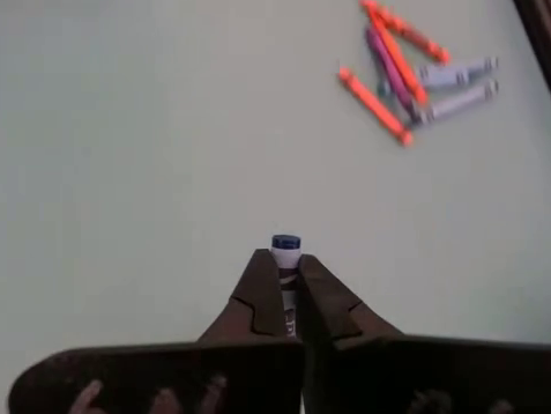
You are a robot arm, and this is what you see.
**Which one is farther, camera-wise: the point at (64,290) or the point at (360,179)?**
The point at (360,179).

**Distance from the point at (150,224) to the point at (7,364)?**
12.6 centimetres.

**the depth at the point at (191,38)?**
30.4 centimetres.

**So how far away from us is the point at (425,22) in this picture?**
34.1 centimetres.

